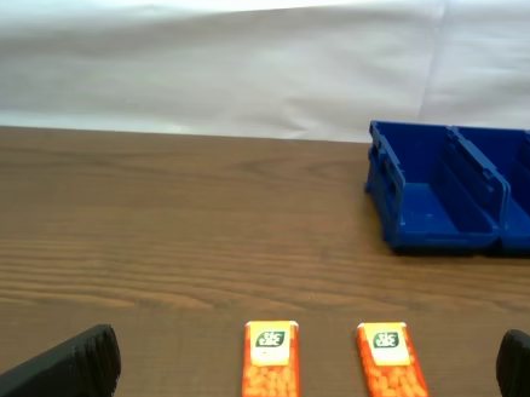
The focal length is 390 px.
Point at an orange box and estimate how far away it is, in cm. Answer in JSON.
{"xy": [272, 370], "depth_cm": 25.7}
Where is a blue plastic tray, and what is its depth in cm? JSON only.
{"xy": [473, 188], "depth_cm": 39.4}
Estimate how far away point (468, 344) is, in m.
0.30
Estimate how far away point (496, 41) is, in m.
0.52
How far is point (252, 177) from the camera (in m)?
0.49
